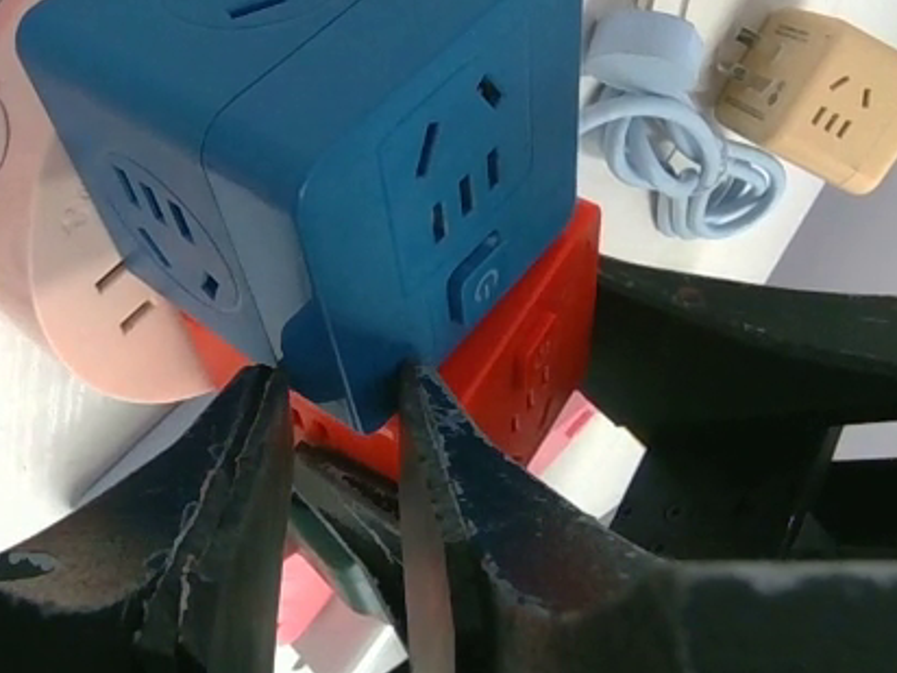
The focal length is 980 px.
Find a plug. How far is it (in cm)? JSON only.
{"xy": [832, 99], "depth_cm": 38.8}
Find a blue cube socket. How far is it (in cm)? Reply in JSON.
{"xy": [305, 62], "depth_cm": 12.3}
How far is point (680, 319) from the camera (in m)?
0.207
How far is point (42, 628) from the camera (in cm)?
4.1
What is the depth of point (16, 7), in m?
0.179
